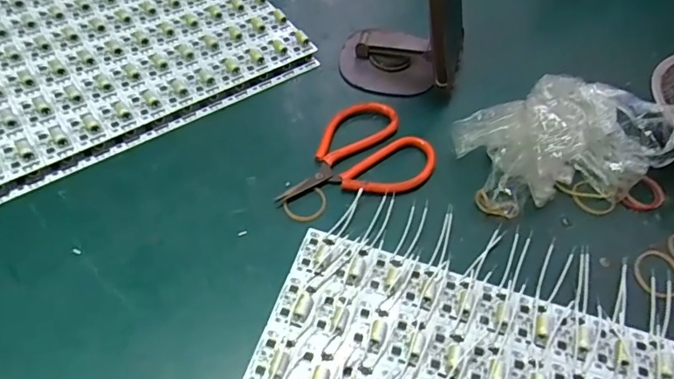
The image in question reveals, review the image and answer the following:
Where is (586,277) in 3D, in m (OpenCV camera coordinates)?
(0.154, 0.054, 0.302)

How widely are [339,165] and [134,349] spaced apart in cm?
17.3

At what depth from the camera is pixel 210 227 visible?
315mm

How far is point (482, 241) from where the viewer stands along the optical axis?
12.43 inches

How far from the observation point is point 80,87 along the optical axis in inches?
14.30

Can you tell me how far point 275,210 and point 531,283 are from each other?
0.553 ft

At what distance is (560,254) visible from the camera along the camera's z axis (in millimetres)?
310

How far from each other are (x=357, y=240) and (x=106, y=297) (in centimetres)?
15.4

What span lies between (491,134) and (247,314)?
202 millimetres

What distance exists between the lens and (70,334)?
27.1 cm

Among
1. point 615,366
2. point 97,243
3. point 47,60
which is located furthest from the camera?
point 47,60

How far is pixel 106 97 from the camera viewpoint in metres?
0.361

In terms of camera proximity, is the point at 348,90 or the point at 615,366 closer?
the point at 615,366

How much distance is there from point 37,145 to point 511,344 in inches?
12.97

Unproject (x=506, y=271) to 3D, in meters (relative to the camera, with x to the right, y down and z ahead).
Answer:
(0.106, 0.051, 0.305)

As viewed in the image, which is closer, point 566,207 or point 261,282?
point 261,282

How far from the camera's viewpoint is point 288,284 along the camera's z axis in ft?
0.970

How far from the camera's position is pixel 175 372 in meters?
0.264

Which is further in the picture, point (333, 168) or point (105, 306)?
point (333, 168)

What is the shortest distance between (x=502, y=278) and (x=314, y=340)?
0.122 metres

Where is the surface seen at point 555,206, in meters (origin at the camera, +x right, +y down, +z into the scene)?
(0.152, 0.012, 0.339)

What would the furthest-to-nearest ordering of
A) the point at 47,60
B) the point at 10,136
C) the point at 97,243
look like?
the point at 47,60, the point at 10,136, the point at 97,243

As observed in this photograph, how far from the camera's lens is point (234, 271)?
0.300m
